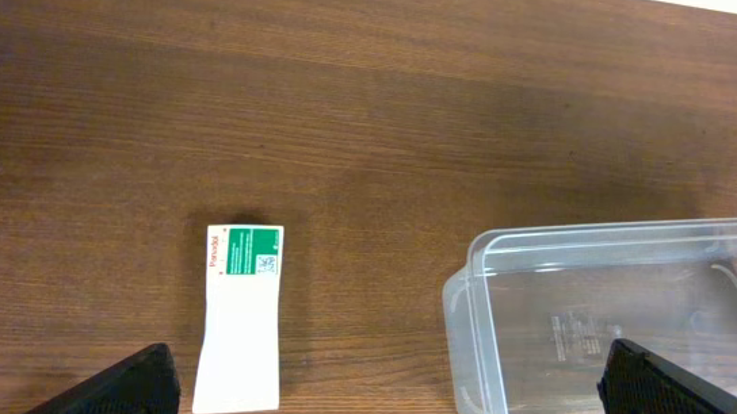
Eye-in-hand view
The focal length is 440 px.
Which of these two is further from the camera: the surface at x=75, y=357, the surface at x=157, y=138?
surface at x=157, y=138

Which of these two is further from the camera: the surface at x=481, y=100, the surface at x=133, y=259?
surface at x=481, y=100

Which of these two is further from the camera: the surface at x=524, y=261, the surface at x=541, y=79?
surface at x=541, y=79

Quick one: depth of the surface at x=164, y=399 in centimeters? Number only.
9.2

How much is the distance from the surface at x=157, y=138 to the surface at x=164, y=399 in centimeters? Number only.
30.7

